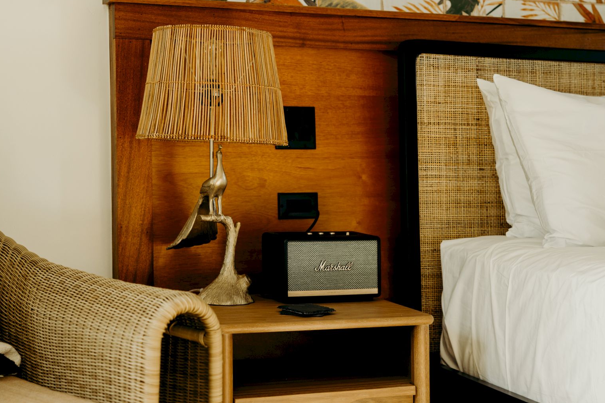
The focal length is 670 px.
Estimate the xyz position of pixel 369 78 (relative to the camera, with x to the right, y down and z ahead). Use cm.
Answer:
(19, -36, 192)

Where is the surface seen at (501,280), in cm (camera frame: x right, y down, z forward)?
(46, 18, 156)

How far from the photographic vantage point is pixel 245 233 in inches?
71.9

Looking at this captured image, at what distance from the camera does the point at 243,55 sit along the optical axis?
1466mm

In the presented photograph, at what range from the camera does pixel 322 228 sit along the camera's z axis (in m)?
1.89

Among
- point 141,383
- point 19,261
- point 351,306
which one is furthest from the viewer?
point 351,306

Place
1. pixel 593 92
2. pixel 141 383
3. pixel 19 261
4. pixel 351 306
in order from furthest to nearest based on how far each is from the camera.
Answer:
pixel 593 92
pixel 351 306
pixel 19 261
pixel 141 383

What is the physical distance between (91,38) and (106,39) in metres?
0.04

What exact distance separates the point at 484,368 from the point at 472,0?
1.14m

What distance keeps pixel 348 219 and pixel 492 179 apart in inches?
17.1

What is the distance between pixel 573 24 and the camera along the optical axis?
2.05m

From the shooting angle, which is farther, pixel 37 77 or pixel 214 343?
pixel 37 77

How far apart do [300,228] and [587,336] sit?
82cm

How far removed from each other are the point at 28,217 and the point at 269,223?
626 mm

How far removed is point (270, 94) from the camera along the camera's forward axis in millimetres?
1496

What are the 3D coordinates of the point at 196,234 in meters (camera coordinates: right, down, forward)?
(-0.26, 0.08, 1.65)

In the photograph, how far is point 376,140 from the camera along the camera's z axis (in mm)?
1931

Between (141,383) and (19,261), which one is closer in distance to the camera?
(141,383)

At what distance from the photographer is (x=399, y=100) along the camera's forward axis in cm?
190

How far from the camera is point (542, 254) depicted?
1524 millimetres

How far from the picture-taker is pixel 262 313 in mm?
1461

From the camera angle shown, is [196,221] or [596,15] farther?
[596,15]

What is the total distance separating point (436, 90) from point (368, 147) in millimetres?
249
